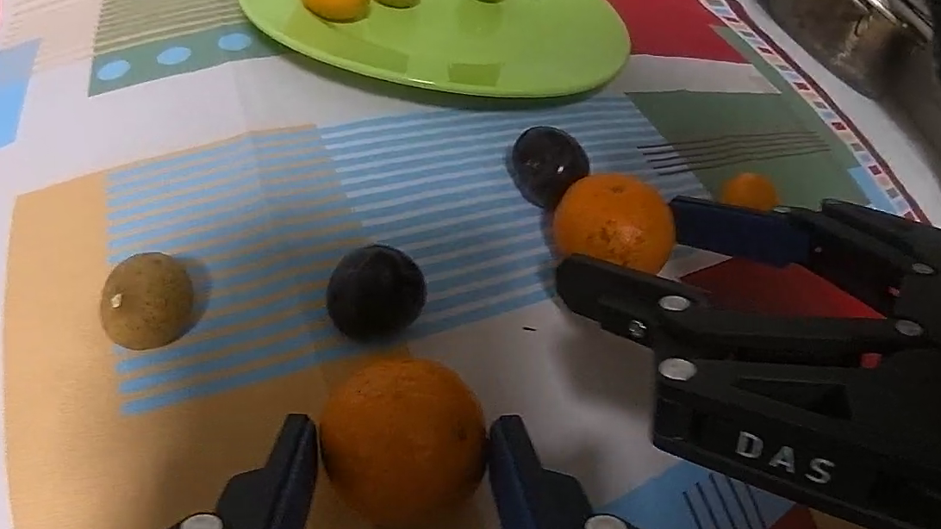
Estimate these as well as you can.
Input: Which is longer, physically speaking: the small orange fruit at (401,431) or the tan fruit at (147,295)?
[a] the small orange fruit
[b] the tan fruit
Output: [a] the small orange fruit
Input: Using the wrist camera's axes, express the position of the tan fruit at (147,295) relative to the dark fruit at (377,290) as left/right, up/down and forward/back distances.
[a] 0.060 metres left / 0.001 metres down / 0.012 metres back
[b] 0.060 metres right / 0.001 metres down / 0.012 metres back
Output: [a] 0.060 metres left / 0.001 metres down / 0.012 metres back
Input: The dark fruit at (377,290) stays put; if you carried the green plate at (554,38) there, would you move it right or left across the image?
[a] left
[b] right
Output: [a] left
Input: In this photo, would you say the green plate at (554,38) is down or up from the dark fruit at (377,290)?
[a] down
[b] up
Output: [b] up
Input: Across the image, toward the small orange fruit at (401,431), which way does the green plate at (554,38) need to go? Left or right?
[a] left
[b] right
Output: [a] left
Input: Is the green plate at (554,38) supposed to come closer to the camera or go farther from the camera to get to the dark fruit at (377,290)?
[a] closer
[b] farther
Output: [a] closer
